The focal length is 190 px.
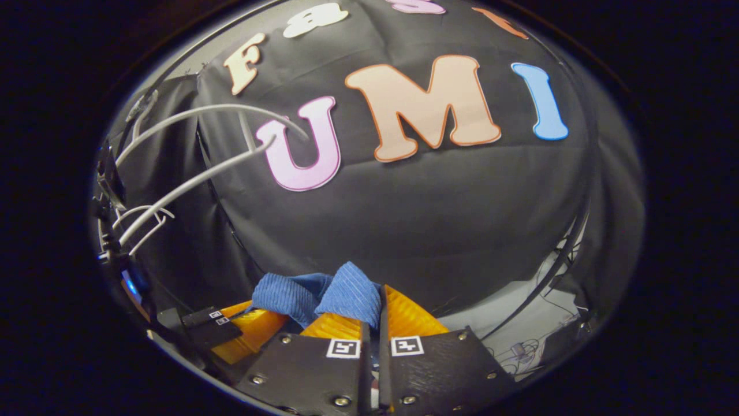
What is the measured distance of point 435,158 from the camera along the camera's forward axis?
16.86 inches

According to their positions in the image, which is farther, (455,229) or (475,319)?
(475,319)

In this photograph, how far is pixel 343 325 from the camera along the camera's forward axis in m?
0.084

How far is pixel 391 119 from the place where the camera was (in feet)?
1.293

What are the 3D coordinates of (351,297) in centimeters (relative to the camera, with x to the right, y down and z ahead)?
(-1.2, 5.8, 10.0)

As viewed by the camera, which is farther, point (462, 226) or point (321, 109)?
point (462, 226)

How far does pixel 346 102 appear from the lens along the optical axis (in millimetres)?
395

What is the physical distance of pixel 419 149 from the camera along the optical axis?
425 millimetres

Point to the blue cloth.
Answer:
[323, 294]

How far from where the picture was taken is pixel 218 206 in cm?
59.7

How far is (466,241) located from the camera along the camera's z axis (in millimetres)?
523

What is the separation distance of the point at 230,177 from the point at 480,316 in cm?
149.9

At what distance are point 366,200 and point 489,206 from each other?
0.360 m

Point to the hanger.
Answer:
[193,112]

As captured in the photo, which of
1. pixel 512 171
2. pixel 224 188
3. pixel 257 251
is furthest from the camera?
pixel 257 251

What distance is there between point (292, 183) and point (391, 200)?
1.030 ft

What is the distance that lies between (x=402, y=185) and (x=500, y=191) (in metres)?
0.288

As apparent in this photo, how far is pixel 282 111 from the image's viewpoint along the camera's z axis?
0.434m

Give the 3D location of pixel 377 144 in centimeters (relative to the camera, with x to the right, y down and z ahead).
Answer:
(1.7, -19.8, 44.0)
